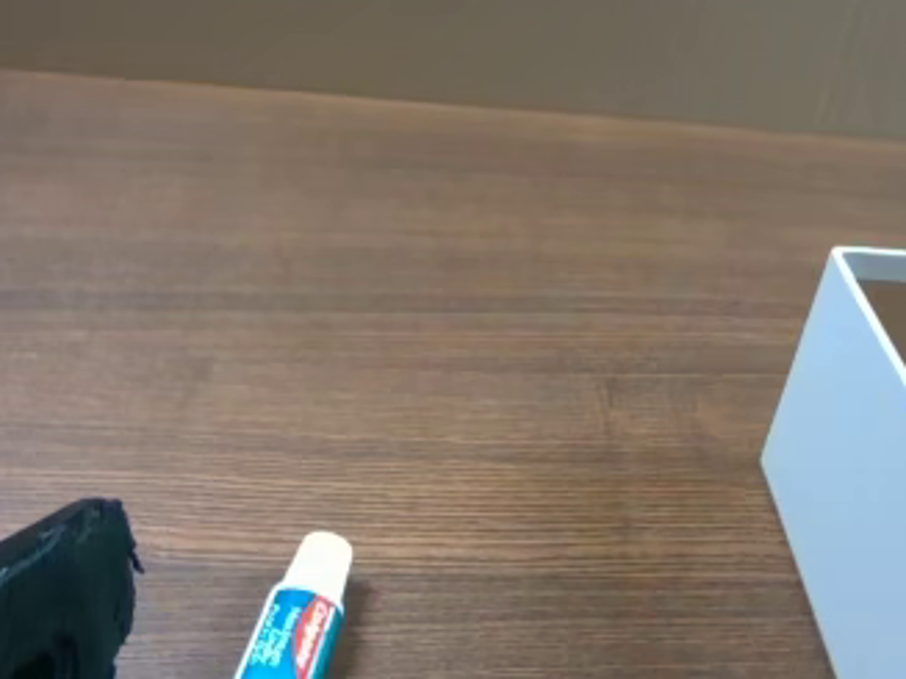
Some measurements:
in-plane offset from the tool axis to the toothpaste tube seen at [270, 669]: left: 7.9 centimetres / down: 13.7 centimetres
